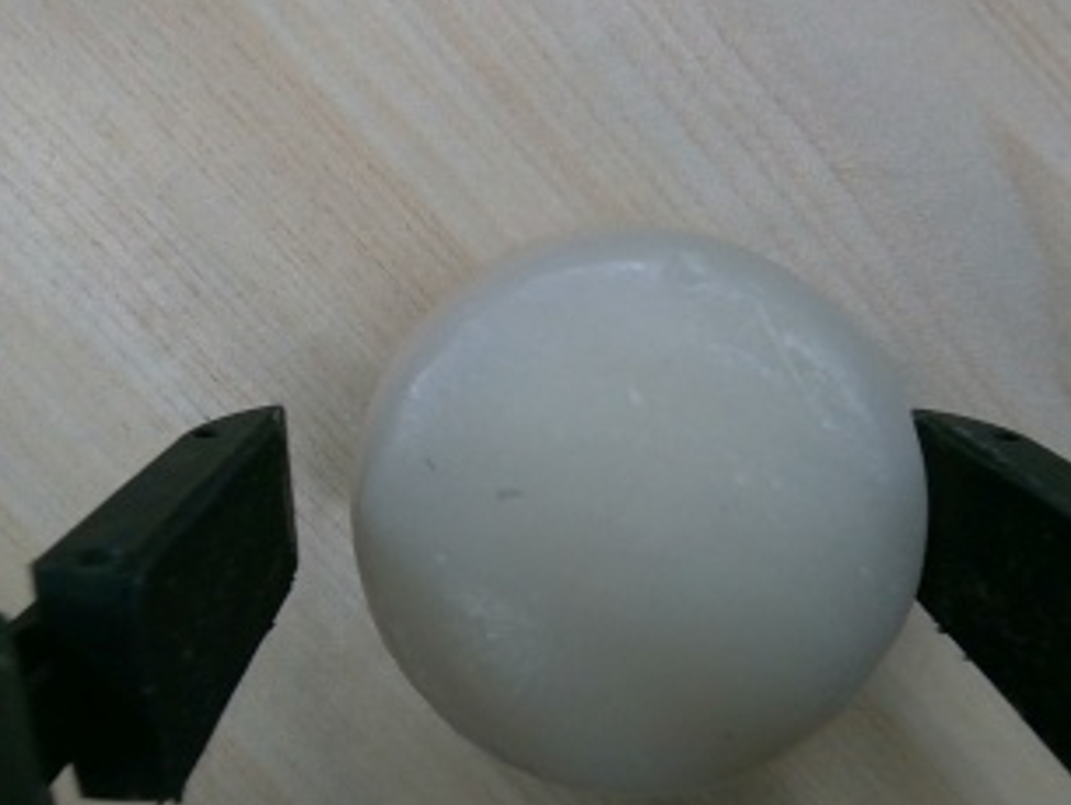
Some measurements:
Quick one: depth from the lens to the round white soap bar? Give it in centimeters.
~7.7 centimeters.
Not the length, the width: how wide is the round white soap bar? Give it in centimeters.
~6.1 centimeters.
